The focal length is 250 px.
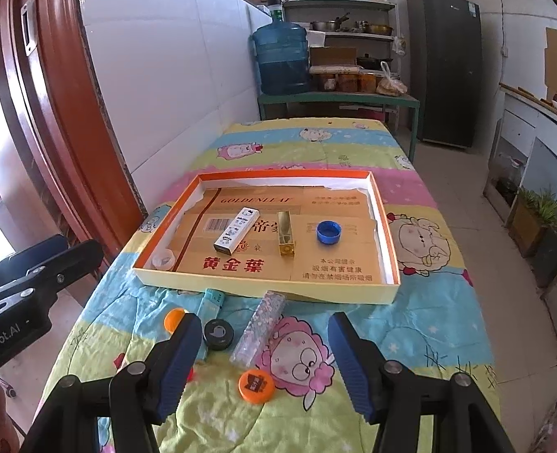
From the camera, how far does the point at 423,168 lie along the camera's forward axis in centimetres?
156.6

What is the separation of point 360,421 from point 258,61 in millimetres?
1381

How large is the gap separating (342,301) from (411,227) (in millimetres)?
167

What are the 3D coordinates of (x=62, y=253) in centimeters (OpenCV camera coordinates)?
(-11.8, 1.1, 10.1)

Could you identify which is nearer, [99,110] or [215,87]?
[99,110]

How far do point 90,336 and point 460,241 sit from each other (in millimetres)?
1348

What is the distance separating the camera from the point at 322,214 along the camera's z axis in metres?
0.353

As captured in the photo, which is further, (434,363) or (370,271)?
(370,271)

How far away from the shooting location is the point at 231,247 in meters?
0.311

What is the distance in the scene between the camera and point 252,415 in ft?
0.541

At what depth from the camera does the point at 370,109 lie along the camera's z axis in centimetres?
170.6

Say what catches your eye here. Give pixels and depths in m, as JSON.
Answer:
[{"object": "blue cap", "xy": [328, 231], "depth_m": 0.321}, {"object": "black lid", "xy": [218, 333], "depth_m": 0.215}, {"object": "white patterned box", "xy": [237, 227], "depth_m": 0.330}, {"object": "glittery tube", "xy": [259, 326], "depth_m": 0.215}, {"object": "orange cap", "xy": [256, 384], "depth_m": 0.177}, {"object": "gold box", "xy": [286, 233], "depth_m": 0.307}]

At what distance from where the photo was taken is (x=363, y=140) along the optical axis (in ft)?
1.948

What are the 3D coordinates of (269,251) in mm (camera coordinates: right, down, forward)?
(-11, 30, 311)

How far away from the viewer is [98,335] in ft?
0.747

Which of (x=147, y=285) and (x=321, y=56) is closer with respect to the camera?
(x=147, y=285)

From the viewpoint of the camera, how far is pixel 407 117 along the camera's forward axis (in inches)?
84.29

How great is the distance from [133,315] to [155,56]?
1.672 feet
